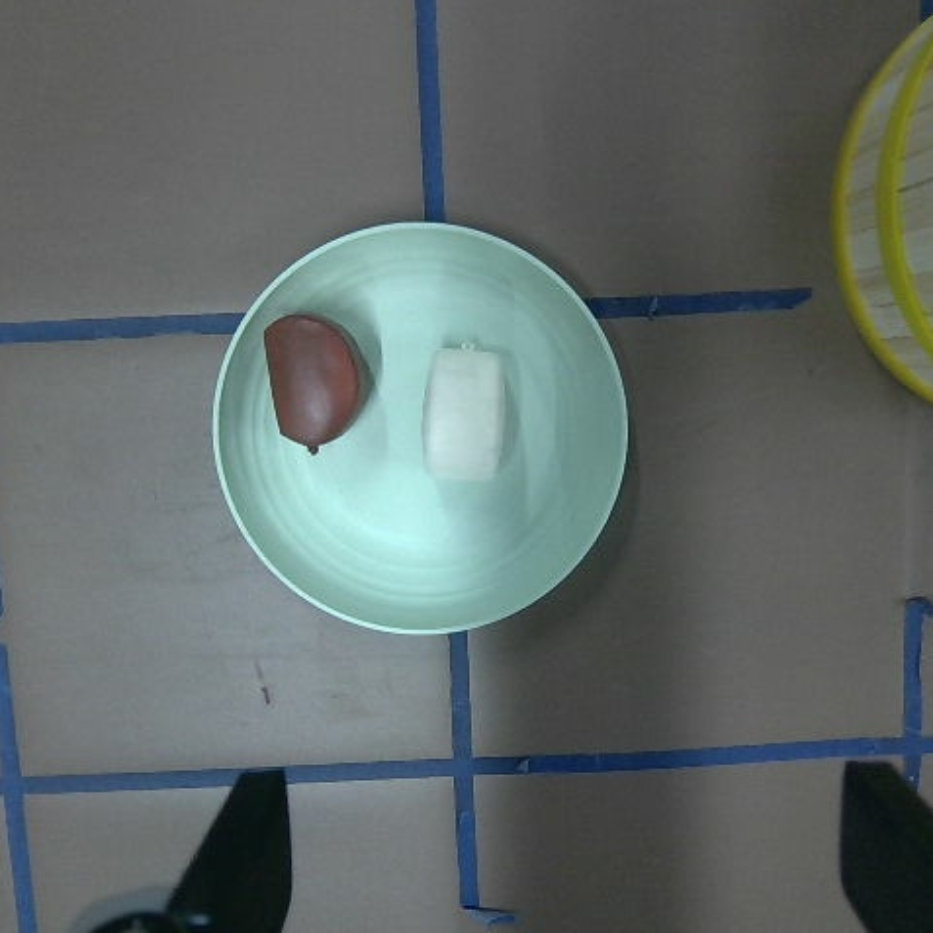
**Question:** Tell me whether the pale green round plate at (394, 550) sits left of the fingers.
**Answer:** yes

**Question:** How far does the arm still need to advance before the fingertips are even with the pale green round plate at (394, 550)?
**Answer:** ~30.5 cm

